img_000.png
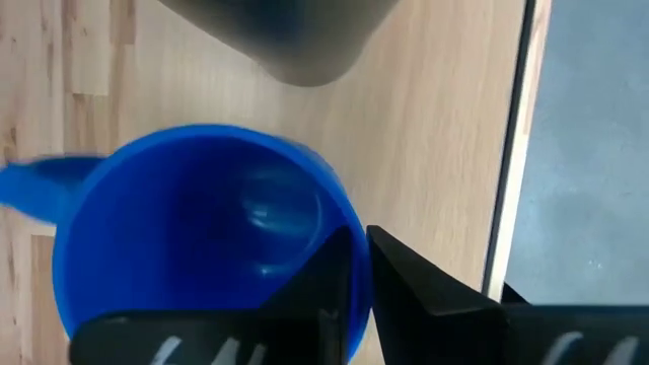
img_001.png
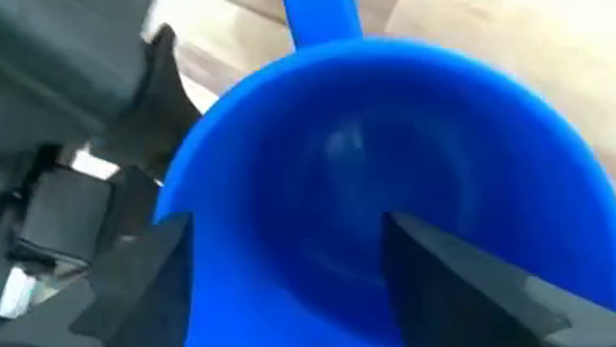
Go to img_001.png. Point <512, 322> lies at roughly 6.8 centimetres from the camera.
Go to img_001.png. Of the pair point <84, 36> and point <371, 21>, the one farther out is point <371, 21>.
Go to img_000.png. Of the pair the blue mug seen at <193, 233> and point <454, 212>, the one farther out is point <454, 212>.
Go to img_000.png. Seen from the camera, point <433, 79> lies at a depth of 16.9 centimetres.
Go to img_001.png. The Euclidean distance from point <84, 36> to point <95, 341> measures 7.2 centimetres.
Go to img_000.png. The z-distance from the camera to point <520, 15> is 16.6 centimetres.
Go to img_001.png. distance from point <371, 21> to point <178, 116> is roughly 10.3 centimetres
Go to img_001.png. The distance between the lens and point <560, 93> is 19.5 centimetres.
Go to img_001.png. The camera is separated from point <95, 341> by 5.5 centimetres.
